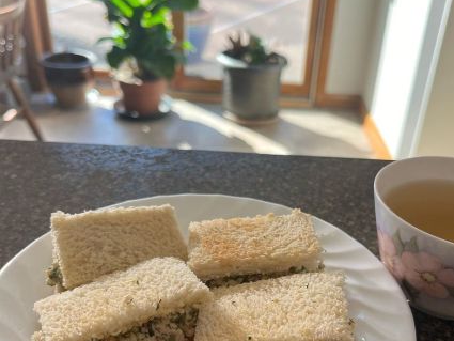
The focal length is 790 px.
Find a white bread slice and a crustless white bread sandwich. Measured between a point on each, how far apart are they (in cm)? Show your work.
White bread slice: at (118, 303), depth ≈ 39.6 cm
Crustless white bread sandwich: at (119, 326), depth ≈ 39.4 cm
Difference in the image plane ≈ 1.2 cm
Depth difference = 39.6 - 39.4 = 0.2 cm
Straight-line distance = sqrt(difference in the image plane^2 + depth difference^2) = sqrt(1.2^2 + 0.2^2) = 1.2 cm
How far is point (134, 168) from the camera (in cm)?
58.2
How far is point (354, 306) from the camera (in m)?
0.440
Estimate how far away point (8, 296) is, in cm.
41.7
